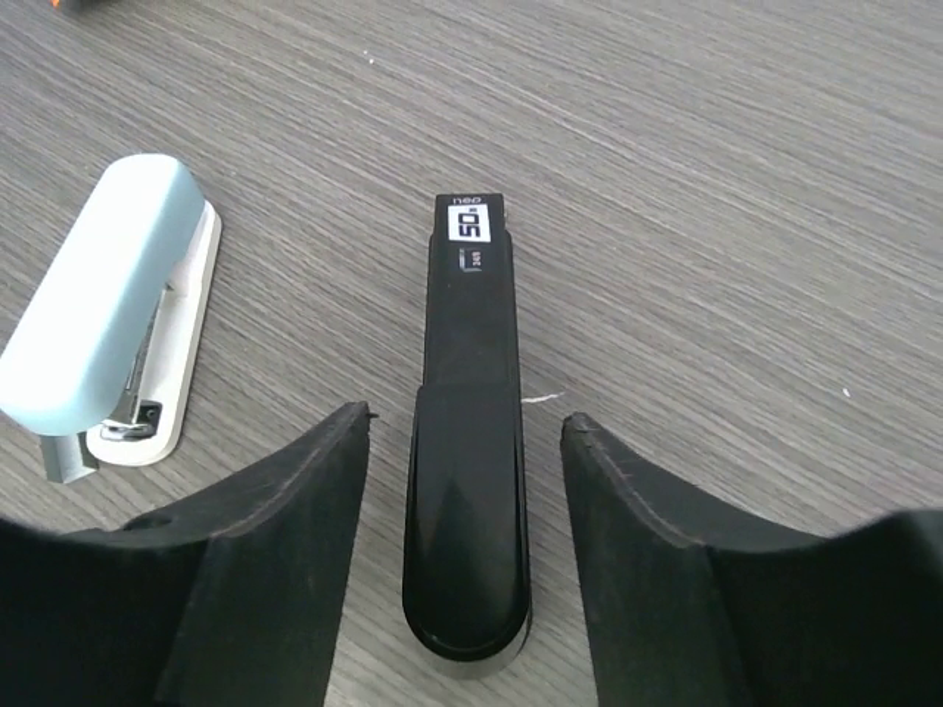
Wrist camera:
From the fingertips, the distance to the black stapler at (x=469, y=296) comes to 39 millimeters.
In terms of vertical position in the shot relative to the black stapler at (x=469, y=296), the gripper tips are further down.
